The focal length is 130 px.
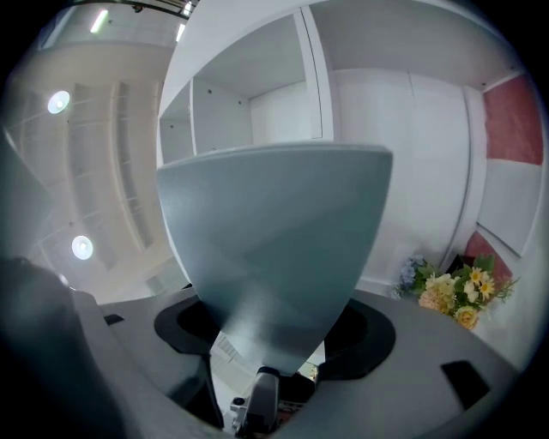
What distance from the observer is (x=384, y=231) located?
33.6 centimetres

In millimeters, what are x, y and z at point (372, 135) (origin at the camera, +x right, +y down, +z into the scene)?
(278, -235, 272)

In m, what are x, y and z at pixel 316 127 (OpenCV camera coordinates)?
(0.059, -0.125, 0.149)

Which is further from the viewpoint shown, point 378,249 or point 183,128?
point 183,128

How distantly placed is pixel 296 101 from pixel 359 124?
0.694 ft

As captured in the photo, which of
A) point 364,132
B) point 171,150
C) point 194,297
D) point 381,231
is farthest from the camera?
point 171,150

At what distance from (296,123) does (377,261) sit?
1.777ft

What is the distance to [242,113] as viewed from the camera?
38.6cm

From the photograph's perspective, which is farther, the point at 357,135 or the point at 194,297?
the point at 357,135

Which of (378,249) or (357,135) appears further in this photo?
(378,249)

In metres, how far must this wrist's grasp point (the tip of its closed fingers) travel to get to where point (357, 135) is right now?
0.43

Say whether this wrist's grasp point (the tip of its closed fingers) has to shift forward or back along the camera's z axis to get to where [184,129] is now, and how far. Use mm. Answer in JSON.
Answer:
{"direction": "forward", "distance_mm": 356}

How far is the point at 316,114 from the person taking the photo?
0.14m

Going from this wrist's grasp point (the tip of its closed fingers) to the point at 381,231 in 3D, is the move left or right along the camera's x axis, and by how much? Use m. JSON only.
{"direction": "right", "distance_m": 0.351}

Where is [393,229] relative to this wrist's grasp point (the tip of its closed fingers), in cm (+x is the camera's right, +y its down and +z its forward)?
(38.2, -2.3, 21.3)

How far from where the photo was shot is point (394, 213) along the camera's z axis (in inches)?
12.07

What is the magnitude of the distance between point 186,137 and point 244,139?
0.32m

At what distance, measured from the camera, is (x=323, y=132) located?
147 mm

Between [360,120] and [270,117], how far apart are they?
0.969 ft

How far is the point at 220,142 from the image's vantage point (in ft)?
1.13

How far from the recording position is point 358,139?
0.977 feet

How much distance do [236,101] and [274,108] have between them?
139 mm

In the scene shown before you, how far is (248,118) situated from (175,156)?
0.36 metres

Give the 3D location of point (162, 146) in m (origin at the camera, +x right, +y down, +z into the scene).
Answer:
(-0.471, -0.313, 0.407)

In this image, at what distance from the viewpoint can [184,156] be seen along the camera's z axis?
499 mm

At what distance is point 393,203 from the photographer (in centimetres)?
30.1

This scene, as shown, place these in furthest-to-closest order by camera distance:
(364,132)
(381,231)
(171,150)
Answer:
(171,150), (381,231), (364,132)
